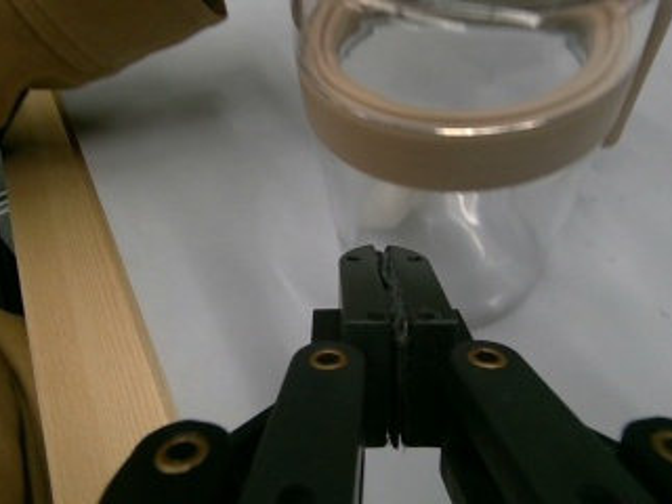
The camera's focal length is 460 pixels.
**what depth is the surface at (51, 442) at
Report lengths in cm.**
16.6 centimeters

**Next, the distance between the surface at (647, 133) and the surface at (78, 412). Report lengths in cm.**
26.1 centimeters

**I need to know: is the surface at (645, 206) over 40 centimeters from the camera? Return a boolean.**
false

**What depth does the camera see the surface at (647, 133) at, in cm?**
19.9 centimeters

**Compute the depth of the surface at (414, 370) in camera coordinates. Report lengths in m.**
0.076 meters

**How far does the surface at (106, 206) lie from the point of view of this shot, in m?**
0.216 meters

